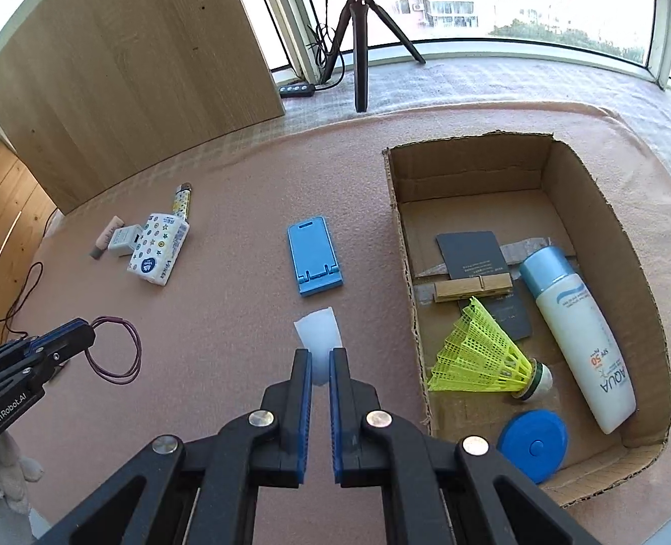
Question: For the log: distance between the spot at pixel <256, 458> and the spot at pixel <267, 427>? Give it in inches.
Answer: 0.3 in

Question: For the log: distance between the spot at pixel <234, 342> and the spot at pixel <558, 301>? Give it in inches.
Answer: 10.0 in

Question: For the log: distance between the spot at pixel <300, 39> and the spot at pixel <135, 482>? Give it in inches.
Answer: 20.8 in

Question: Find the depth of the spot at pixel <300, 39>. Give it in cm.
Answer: 38.1 cm

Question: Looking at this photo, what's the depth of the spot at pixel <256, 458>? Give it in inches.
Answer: 2.5 in

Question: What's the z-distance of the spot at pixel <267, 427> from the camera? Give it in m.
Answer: 0.070 m

